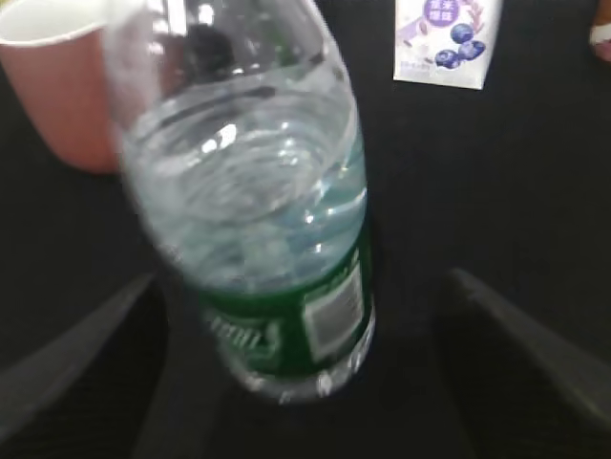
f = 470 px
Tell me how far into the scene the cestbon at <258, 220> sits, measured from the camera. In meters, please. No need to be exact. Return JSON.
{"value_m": 0.10}
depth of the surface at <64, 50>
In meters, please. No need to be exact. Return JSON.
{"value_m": 0.19}
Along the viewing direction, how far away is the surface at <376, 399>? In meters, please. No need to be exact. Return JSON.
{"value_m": 0.16}
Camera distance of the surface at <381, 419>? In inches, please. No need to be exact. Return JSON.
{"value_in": 6}
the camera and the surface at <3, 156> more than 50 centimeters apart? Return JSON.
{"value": false}
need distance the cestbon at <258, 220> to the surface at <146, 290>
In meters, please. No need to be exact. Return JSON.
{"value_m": 0.03}
